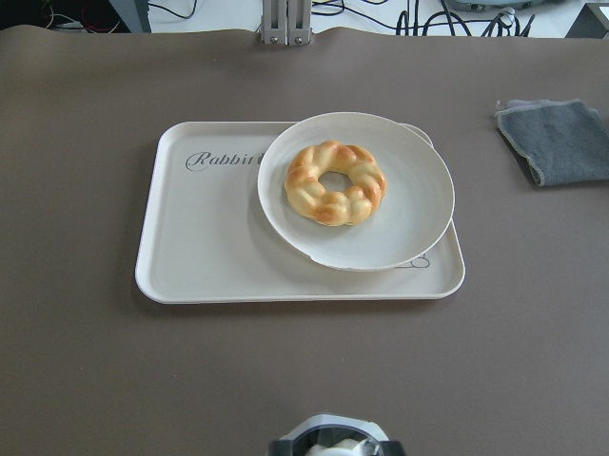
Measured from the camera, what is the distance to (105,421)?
34.5 centimetres

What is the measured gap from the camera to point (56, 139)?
0.495 meters

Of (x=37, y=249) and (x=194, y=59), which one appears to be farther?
(x=194, y=59)

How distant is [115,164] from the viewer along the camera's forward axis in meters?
0.480

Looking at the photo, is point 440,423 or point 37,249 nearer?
point 440,423

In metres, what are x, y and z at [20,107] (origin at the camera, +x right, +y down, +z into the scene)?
(-0.334, -0.144, 0.518)

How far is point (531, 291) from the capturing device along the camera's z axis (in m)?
0.424

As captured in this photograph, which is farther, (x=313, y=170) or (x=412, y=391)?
(x=313, y=170)

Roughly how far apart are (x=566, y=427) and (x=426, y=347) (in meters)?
0.125

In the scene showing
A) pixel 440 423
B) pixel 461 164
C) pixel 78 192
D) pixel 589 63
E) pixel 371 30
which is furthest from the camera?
pixel 371 30

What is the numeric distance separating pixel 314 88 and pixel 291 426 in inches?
15.62

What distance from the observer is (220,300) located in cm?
39.3

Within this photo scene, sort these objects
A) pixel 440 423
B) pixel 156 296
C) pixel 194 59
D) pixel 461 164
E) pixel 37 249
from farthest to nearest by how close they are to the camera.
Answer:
pixel 194 59
pixel 461 164
pixel 37 249
pixel 156 296
pixel 440 423

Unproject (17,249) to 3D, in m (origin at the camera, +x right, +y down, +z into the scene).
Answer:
(-0.273, 0.018, 0.419)

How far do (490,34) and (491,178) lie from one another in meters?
0.345

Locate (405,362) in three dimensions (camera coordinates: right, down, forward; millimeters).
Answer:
(87, 114, 381)

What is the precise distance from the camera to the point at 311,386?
14.45 inches

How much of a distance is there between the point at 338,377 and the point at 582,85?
518 millimetres

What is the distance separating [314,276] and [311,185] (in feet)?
0.300

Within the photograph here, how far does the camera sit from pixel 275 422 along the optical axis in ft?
1.150

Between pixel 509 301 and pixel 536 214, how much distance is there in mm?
115

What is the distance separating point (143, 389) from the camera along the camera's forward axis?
0.358 meters

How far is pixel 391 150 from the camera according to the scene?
49.7 cm
